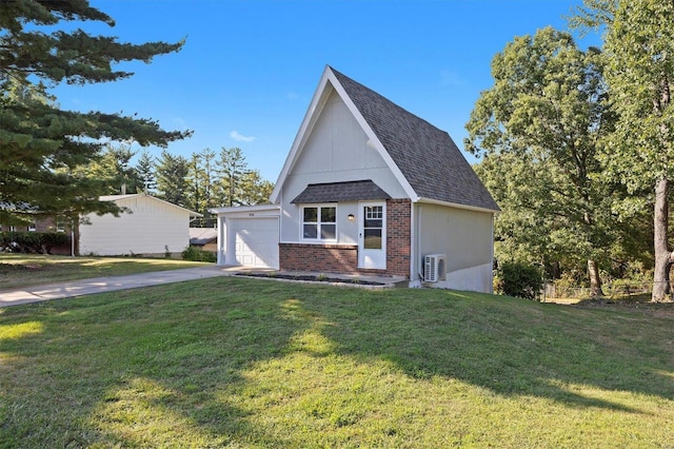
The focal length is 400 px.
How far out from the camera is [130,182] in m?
14.2

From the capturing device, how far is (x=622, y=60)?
13.7m

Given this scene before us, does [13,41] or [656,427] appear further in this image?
[13,41]

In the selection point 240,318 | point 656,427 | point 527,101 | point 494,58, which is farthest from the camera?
point 494,58

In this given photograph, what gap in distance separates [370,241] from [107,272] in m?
9.62

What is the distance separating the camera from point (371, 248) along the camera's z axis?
41.3 feet

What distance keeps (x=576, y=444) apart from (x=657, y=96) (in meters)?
16.5

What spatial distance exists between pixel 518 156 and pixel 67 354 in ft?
79.0

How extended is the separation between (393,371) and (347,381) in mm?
656

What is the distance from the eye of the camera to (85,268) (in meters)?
15.9

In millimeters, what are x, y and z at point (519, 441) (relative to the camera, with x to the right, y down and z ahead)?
(1633, 1934, 3607)

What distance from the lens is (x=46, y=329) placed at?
6891 mm

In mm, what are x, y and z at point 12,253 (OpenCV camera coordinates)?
(-19577, 1745, 24328)

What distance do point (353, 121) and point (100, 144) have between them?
31.4 feet

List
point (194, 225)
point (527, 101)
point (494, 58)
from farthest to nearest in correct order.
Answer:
1. point (194, 225)
2. point (494, 58)
3. point (527, 101)

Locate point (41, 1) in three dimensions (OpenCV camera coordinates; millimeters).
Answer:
(-9723, -7331, 13289)

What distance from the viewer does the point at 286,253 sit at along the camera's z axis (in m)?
14.3

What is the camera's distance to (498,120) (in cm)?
2420

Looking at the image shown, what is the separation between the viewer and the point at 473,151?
26.2m

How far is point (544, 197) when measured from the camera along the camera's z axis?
20859 millimetres

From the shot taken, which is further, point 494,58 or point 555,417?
point 494,58

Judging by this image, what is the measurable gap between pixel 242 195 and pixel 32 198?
3756 cm

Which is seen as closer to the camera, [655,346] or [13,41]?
[655,346]
